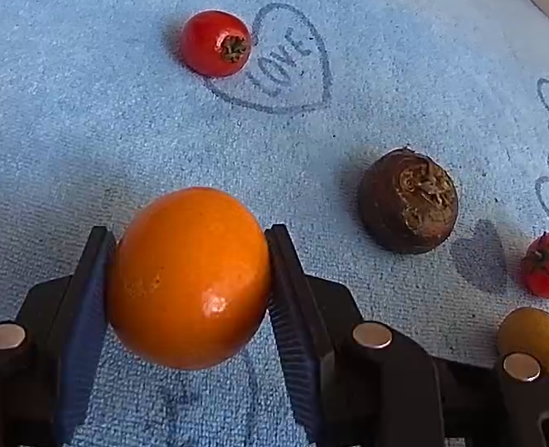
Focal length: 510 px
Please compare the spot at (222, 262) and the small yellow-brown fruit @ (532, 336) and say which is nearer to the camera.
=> spot at (222, 262)
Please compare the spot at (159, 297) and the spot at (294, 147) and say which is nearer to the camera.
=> spot at (159, 297)
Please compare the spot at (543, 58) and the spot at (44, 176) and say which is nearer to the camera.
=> spot at (44, 176)
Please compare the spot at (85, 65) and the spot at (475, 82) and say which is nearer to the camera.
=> spot at (85, 65)
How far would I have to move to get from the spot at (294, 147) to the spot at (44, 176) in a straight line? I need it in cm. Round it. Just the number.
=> 10
